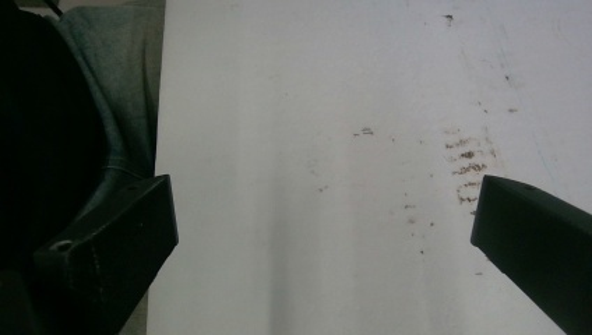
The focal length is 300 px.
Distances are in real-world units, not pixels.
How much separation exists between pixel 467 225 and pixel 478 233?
0.462ft

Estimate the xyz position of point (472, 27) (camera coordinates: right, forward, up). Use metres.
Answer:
(0.160, 0.272, 0.127)

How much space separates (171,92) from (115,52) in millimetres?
165

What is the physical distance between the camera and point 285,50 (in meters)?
0.255

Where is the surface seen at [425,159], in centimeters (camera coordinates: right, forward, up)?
(9.9, 23.0, 0.6)

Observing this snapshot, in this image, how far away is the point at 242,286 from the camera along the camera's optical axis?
0.197m

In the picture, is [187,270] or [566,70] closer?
[187,270]

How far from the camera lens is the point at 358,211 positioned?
8.50 inches

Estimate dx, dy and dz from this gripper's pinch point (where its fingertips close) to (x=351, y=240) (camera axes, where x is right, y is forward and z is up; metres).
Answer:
(0.030, 0.097, -0.044)

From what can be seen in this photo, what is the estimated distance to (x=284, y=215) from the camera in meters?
0.213

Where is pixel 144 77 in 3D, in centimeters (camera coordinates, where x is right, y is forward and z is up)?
(-17.3, 34.7, 10.3)

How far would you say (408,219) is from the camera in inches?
8.49

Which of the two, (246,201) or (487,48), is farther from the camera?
(487,48)

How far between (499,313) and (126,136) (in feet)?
1.253

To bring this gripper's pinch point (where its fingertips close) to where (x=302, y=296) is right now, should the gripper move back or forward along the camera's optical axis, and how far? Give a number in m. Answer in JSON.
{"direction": "forward", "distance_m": 0.085}

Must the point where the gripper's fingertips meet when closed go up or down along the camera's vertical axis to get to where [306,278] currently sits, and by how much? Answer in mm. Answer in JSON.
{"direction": "down", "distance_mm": 67}

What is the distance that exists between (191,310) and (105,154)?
215 millimetres

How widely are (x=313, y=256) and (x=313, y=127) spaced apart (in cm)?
9.5

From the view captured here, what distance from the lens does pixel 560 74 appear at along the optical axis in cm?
26.1

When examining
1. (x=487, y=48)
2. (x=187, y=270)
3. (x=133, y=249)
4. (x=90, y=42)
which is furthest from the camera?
(x=90, y=42)

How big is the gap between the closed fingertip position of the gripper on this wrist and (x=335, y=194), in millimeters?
109

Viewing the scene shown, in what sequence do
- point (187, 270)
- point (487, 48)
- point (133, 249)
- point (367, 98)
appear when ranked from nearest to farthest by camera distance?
point (133, 249) → point (187, 270) → point (367, 98) → point (487, 48)

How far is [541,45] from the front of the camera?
26.9 centimetres

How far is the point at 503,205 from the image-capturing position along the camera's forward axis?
84mm

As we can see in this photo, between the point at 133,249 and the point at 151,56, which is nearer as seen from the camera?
the point at 133,249

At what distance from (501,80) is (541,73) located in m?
0.038

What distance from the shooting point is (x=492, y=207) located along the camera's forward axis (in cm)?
8.8
